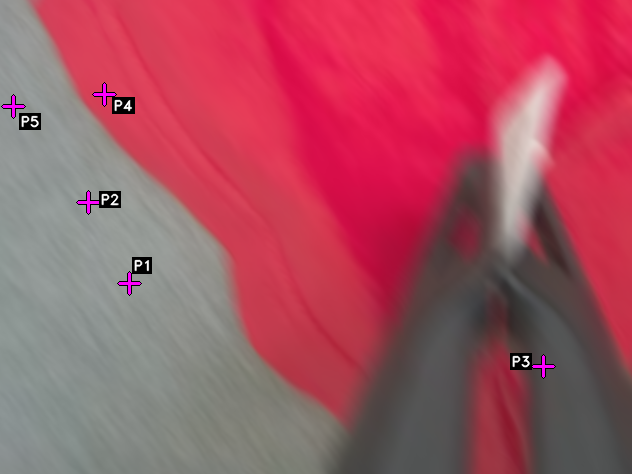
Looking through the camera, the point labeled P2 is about 148 mm away.
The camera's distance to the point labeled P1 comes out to 147 mm.
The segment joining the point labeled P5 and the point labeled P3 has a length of 128 mm.
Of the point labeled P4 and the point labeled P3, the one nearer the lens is the point labeled P3.
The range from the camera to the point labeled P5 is 149 mm.
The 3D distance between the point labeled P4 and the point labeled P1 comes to 40 mm.
